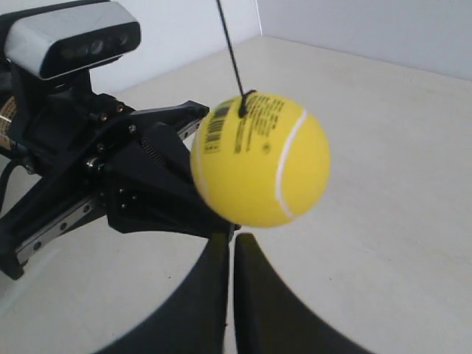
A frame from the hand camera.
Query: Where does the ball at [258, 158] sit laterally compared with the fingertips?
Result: Right 8 millimetres.
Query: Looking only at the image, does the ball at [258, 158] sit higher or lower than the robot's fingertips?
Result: Higher.
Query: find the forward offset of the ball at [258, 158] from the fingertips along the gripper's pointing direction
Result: About 10 millimetres.
